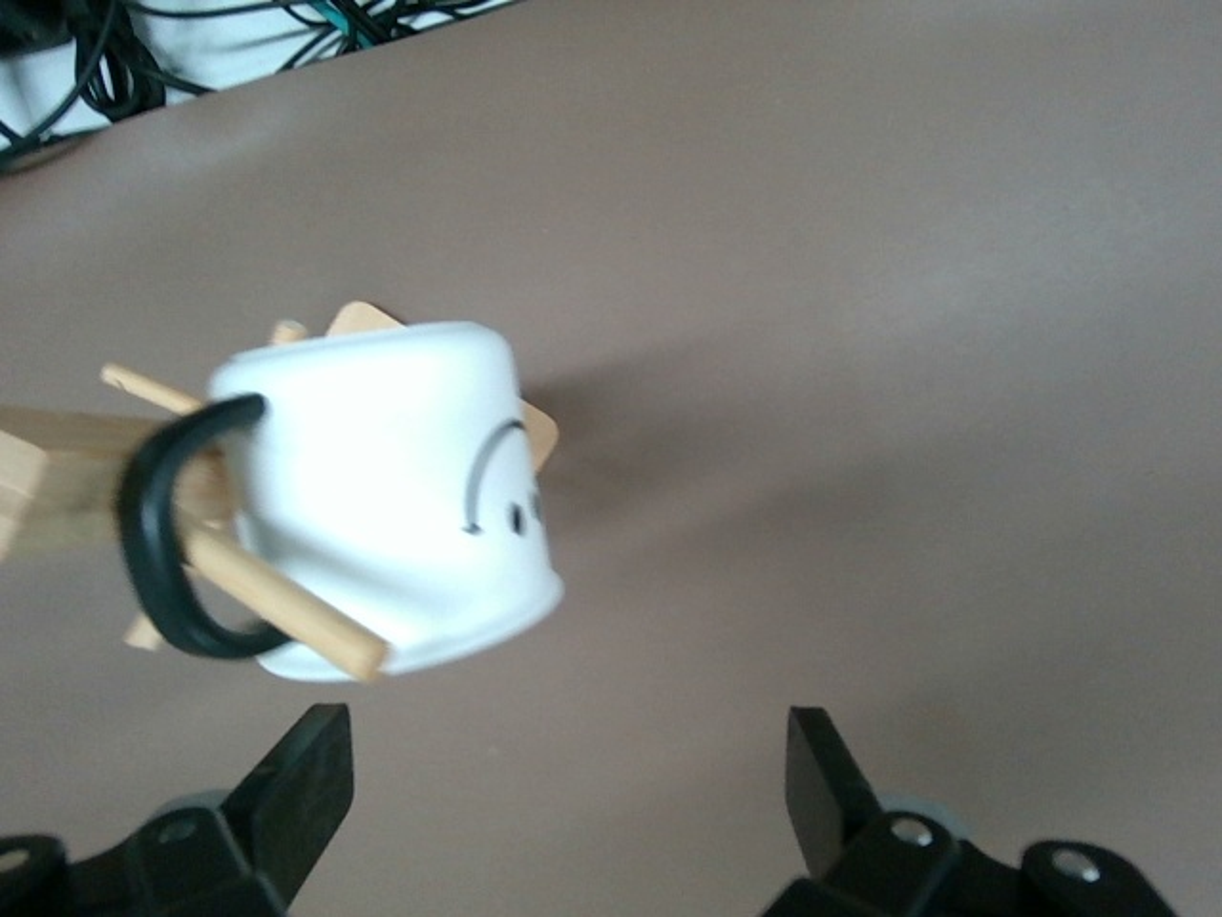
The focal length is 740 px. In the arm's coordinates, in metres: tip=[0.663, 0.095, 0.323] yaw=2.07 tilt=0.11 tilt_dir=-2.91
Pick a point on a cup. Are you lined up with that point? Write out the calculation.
Cup: pixel (390, 497)
Where the gripper would land: (588, 571)
Offset right in the image ≈ -0.049 m
Offset up in the image ≈ 0.055 m
Image right, in the arm's axes = (cos(yaw), sin(yaw)) = (cos(2.07), sin(2.07)) = (-0.479, 0.878)
Image up, in the arm's axes = (-sin(yaw), cos(yaw)) = (-0.878, -0.479)
Move = offset right × image right + offset up × image up = -0.049 × (-0.479, 0.878) + 0.055 × (-0.878, -0.479) = (-0.025, -0.069) m
New position = tip + move = (0.663, 0.095) + (-0.025, -0.069) = (0.638, 0.026) m
Length of the move = √((-0.025)² + (-0.069)²) = 0.073 m
Lined up (within 0.02 m)? 0.073 ≥ 0.02, so no
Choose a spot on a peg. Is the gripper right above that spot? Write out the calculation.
Peg: pixel (287, 608)
Where the gripper would land: (588, 571)
Offset right in the image ≈ -0.061 m
Offset up in the image ≈ 0.032 m (measured in the arm's xy plane; from this camera angle, the point appears below the landing spot)
Image right, in the arm's axes = (cos(yaw), sin(yaw)) = (cos(2.07), sin(2.07)) = (-0.479, 0.878)
Image up, in the arm's axes = (-sin(yaw), cos(yaw)) = (-0.878, -0.479)
Move = offset right × image right + offset up × image up = -0.061 × (-0.479, 0.878) + 0.032 × (-0.878, -0.479) = (0.001, -0.069) m
New position = tip + move = (0.663, 0.095) + (0.001, -0.069) = (0.664, 0.026) m
Length of the move = √(0.001² + (-0.069)²) = 0.069 m
Lined up (within 0.02 m)? 0.069 ≥ 0.02, so no
